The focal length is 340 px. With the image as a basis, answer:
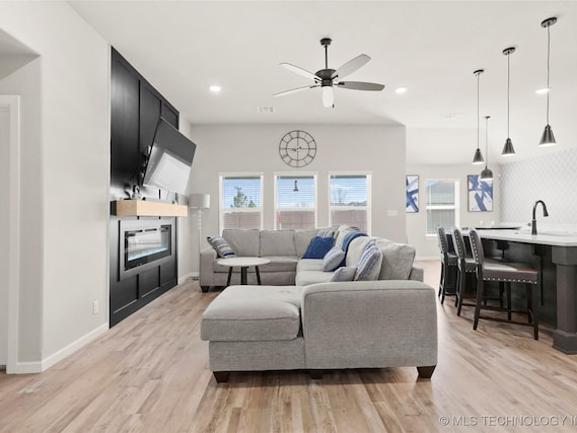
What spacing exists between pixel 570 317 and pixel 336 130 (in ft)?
16.1

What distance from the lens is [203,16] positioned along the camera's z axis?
3078 mm

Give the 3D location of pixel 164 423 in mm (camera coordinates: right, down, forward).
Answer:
(-663, 1113, 1845)

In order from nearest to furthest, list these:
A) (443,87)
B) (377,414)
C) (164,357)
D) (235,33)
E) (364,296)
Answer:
(377,414) → (364,296) → (164,357) → (235,33) → (443,87)

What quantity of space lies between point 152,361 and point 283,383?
3.62 feet

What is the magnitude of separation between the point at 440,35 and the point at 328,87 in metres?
1.23

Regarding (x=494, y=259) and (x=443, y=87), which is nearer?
(x=494, y=259)

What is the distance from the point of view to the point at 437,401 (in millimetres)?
1997

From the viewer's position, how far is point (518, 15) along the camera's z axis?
9.77 ft

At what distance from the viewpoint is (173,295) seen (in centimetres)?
493

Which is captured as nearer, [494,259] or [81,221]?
[81,221]

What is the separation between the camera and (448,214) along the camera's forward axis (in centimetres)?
855

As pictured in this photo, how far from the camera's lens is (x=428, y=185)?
28.0ft

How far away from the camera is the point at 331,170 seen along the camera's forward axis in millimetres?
6669

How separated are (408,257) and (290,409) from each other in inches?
51.2

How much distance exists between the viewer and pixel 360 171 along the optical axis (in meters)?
6.65

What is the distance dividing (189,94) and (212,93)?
1.19ft

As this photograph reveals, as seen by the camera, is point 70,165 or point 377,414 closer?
point 377,414

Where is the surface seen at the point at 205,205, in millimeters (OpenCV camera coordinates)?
(-1517, -206, 6265)

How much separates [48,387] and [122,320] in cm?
145

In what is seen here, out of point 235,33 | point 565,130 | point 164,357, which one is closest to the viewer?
point 164,357

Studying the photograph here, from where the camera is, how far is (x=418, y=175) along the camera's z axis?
847 cm

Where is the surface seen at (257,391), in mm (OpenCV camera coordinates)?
(-196, 1110, 2149)
